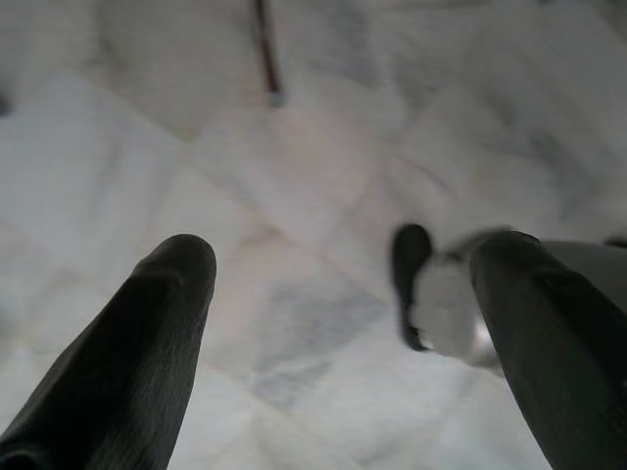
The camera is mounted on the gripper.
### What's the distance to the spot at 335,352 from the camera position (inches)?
Roughly 24 in.

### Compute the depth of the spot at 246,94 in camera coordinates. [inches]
Roughly 24 in.

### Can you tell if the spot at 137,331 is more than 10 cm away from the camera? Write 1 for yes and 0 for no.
0

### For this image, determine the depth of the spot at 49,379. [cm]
Roughly 6 cm.

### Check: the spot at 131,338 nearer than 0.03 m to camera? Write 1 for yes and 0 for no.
0

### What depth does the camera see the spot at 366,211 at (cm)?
Roughly 61 cm.

